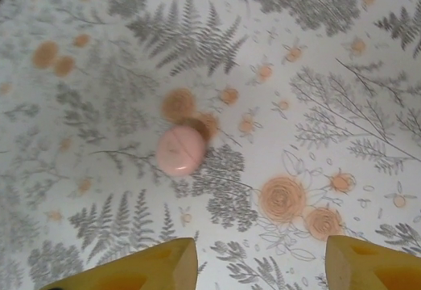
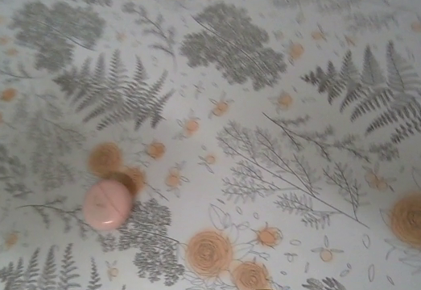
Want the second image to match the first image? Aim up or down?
down
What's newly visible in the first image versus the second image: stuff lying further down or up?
down
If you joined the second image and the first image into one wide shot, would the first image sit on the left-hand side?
yes
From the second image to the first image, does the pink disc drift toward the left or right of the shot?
right
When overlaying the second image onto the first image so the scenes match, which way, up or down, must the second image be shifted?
up
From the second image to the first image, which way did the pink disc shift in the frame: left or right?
right
